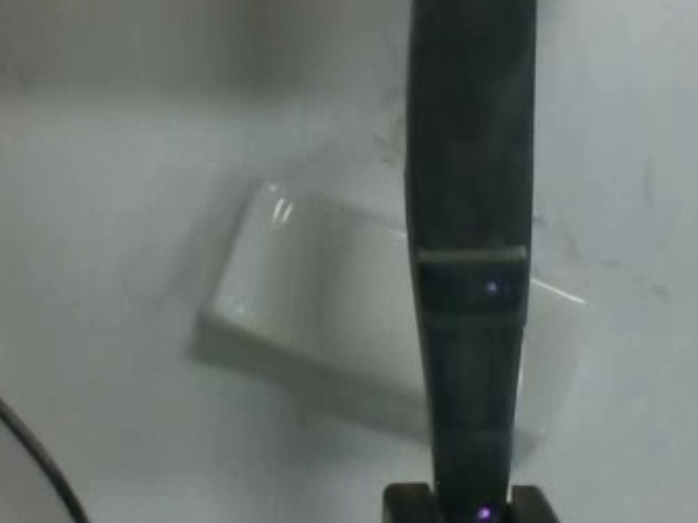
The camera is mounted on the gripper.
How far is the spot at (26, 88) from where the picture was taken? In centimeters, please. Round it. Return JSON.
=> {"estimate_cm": 26}
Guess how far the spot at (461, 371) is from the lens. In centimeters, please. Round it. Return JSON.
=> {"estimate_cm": 18}
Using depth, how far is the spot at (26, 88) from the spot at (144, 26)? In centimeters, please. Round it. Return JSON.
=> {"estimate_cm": 3}
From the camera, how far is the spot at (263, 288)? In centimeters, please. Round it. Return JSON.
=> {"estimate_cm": 24}
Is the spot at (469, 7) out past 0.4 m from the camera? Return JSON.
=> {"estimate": false}
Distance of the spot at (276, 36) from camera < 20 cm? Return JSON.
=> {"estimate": false}
